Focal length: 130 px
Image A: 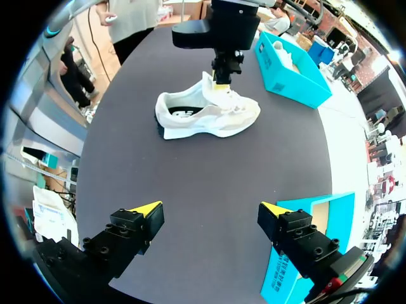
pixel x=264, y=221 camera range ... 4 in
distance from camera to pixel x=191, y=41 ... 5 in
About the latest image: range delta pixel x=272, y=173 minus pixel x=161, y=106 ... 4 in
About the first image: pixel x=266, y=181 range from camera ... 14 in
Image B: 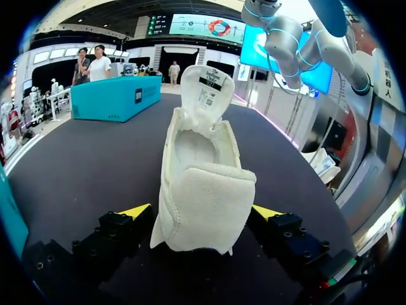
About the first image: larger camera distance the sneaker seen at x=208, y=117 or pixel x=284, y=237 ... the sneaker seen at x=208, y=117
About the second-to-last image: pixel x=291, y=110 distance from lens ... 18 in
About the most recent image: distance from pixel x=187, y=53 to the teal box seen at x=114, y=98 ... 272 in
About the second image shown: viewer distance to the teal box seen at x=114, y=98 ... 13 in
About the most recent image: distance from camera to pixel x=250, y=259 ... 5 in
